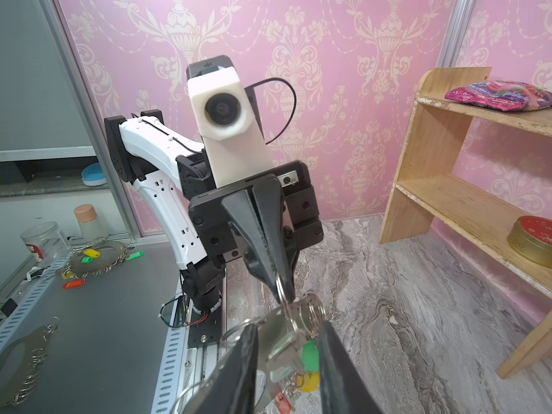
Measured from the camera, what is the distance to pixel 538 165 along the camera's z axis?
1.662 ft

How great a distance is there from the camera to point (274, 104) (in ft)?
2.273

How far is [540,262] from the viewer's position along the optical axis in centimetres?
38.7

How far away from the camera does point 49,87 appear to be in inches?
24.36

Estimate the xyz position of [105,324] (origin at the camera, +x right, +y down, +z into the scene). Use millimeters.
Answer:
(-393, 255, 563)

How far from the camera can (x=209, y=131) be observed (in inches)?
5.75

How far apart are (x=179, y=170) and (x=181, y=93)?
1.362 feet

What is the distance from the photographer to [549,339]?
38.6 centimetres

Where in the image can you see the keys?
[278,371]

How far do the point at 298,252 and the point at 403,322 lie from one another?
0.501 metres

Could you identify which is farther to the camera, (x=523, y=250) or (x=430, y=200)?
(x=430, y=200)

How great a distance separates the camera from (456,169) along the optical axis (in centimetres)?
70.9

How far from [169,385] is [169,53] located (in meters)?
0.698

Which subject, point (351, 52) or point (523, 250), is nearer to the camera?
point (523, 250)

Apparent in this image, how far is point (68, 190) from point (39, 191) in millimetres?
86

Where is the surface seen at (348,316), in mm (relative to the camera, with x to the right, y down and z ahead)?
(176, 247, 560)

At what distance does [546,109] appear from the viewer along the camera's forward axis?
390mm

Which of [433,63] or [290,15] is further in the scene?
[433,63]
